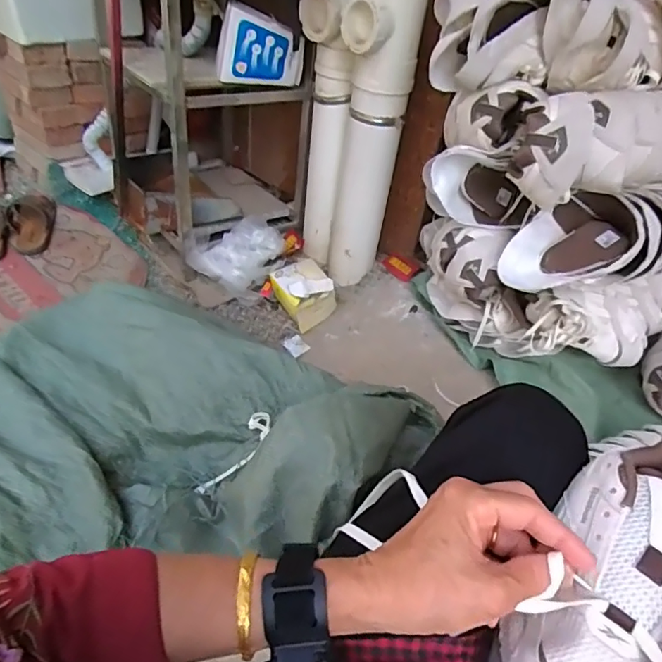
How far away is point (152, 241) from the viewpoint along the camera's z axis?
4.371 feet

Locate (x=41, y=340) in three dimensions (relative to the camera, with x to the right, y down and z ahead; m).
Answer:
(-0.485, 0.016, 0.850)

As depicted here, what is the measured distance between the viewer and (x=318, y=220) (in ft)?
4.043

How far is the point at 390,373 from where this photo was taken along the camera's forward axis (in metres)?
1.022

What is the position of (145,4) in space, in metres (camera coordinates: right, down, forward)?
(-0.490, -0.862, 1.341)

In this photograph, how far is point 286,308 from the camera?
1.139m

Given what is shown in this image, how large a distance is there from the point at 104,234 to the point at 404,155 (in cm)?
83.0

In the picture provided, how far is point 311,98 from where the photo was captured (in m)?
1.103

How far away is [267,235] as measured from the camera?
3.952ft

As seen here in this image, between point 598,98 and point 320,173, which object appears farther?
point 320,173

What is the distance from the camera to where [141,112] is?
4.854 ft

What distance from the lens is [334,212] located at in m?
1.184

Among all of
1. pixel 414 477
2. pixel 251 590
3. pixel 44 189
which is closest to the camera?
pixel 251 590

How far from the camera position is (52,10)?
49.59 inches

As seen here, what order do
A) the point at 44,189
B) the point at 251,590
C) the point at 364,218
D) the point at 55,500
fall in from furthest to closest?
the point at 44,189 → the point at 364,218 → the point at 55,500 → the point at 251,590

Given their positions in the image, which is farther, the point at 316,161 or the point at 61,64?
the point at 61,64

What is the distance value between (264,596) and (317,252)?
3.420 ft

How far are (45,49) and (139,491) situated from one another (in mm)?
1202

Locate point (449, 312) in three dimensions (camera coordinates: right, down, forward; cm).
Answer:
(23.1, -3.6, 98.8)

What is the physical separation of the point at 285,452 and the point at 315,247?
73.1 cm

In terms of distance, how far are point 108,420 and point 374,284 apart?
0.658 meters

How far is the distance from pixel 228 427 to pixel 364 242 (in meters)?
0.572

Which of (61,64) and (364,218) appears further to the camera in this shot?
(61,64)
